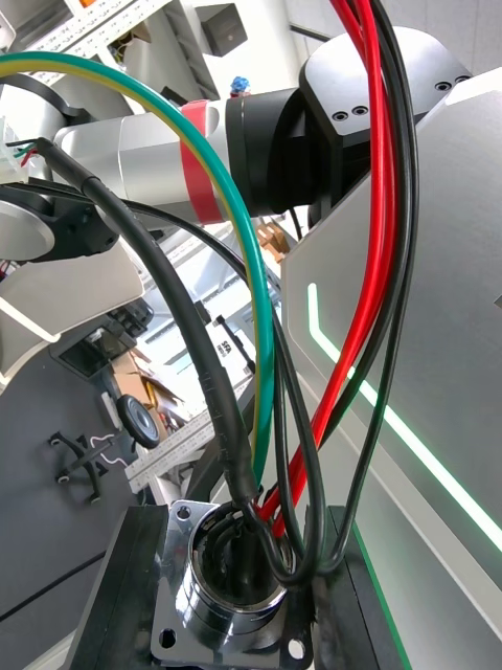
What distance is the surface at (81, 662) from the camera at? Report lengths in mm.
approx. 67 mm
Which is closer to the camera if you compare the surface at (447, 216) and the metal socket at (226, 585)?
the metal socket at (226, 585)
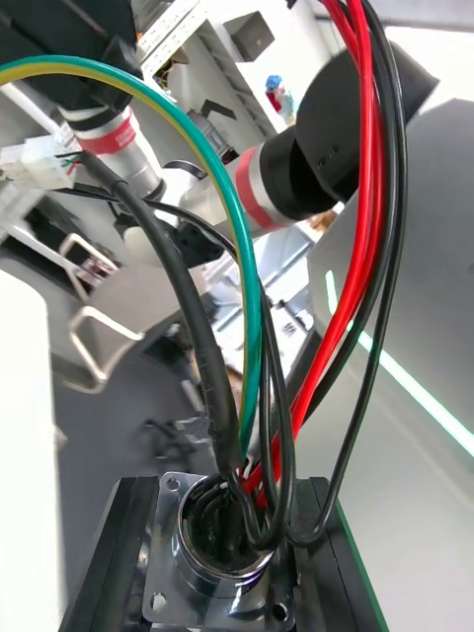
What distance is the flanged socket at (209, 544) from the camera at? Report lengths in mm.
approx. 88 mm
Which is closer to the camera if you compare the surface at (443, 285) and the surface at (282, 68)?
the surface at (443, 285)
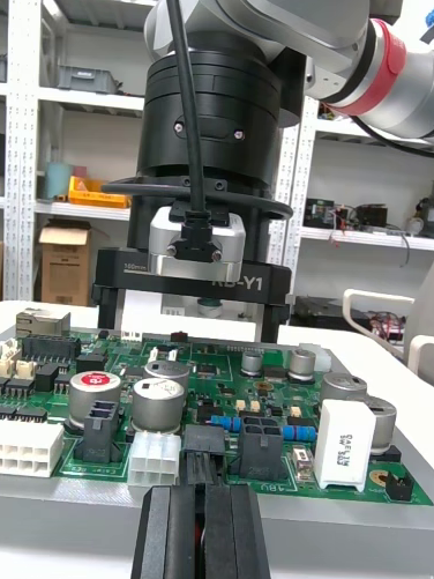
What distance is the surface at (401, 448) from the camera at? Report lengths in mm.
approx. 172 mm
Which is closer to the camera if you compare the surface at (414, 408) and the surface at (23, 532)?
the surface at (23, 532)
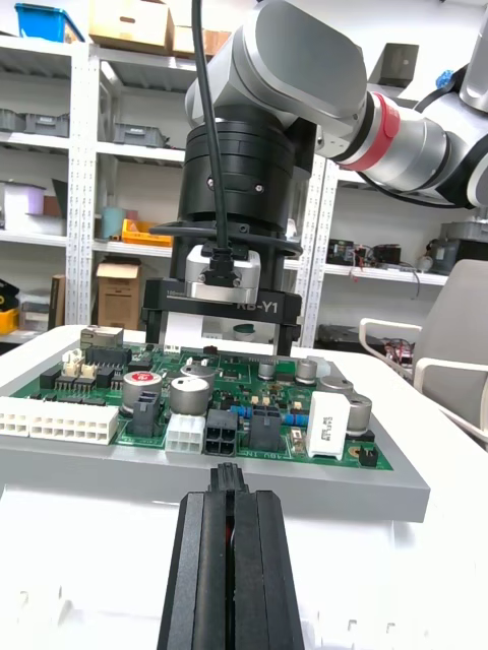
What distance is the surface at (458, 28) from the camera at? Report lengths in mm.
approx. 2666 mm
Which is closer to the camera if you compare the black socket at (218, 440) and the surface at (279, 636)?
the surface at (279, 636)
